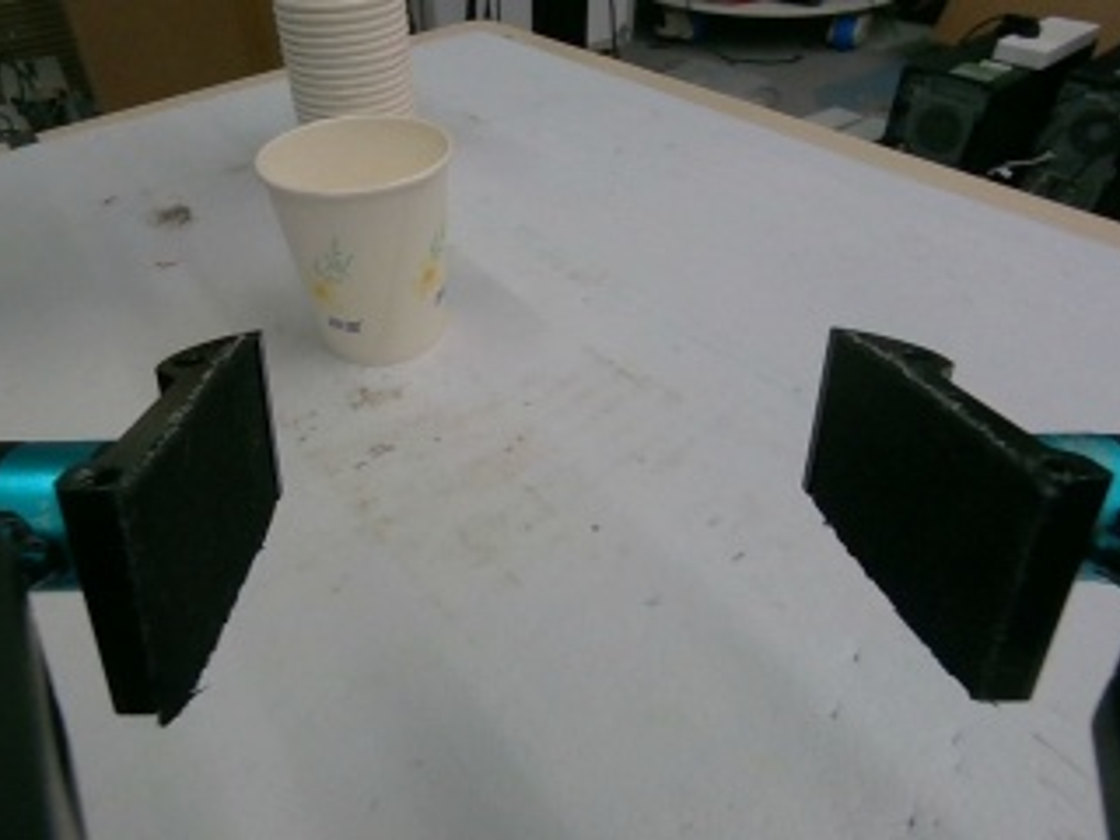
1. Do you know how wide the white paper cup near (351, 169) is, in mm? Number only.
57
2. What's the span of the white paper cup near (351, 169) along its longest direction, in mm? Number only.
97
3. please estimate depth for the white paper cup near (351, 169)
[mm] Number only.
311
